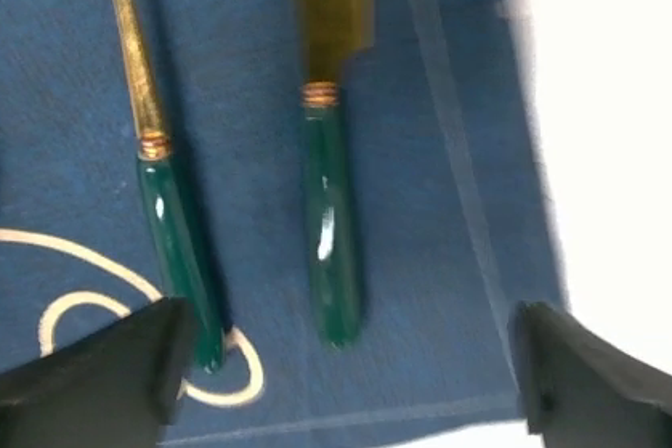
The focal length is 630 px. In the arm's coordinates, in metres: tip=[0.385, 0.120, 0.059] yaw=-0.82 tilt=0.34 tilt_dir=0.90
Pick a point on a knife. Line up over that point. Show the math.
Knife: pixel (329, 175)
Spot straight below the gripper: (363, 226)
Offset right in the image ≈ -0.008 m
Offset up in the image ≈ 0.019 m
Image right, in the arm's axes = (cos(yaw), sin(yaw)) = (cos(-0.82), sin(-0.82)) = (0.682, -0.731)
Image up, in the arm's axes = (-sin(yaw), cos(yaw)) = (0.731, 0.682)
Move = offset right × image right + offset up × image up = -0.008 × (0.682, -0.731) + 0.019 × (0.731, 0.682) = (0.008, 0.019) m
New position = tip + move = (0.385, 0.120) + (0.008, 0.019) = (0.393, 0.139) m
Distance to move = √(0.008² + 0.019²) = 0.021 m
Already lined up (within 0.02 m)? 0.021 ≥ 0.02, so no
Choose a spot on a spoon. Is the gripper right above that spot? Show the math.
Spoon: pixel (153, 143)
Spot straight below the gripper: (363, 226)
Offset right in the image ≈ -0.055 m
Offset up in the image ≈ 0.029 m
Image right, in the arm's axes = (cos(yaw), sin(yaw)) = (cos(-0.82), sin(-0.82)) = (0.682, -0.731)
Image up, in the arm's axes = (-sin(yaw), cos(yaw)) = (0.731, 0.682)
Move = offset right × image right + offset up × image up = -0.055 × (0.682, -0.731) + 0.029 × (0.731, 0.682) = (-0.016, 0.060) m
New position = tip + move = (0.385, 0.120) + (-0.016, 0.060) = (0.369, 0.180) m
Distance to move = √((-0.016)² + 0.060²) = 0.062 m
Lined up (within 0.02 m)? 0.062 ≥ 0.02, so no
